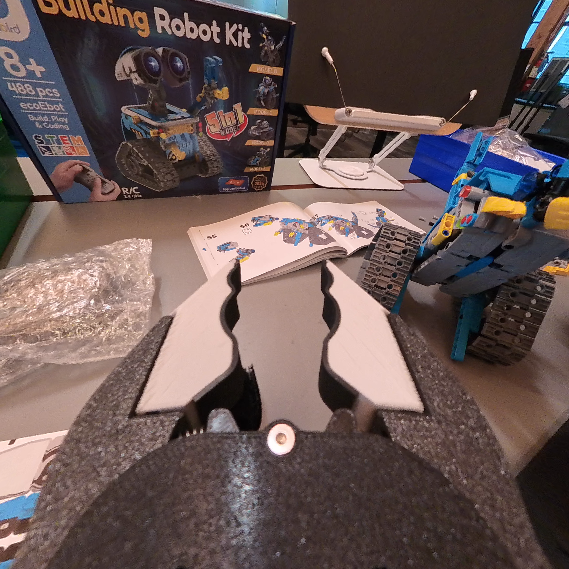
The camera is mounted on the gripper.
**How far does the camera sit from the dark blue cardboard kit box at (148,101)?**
29.3 centimeters

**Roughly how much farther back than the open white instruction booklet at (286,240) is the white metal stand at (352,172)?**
24.4 centimeters

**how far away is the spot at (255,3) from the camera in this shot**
278.5 centimeters

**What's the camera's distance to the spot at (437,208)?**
49.9 centimeters

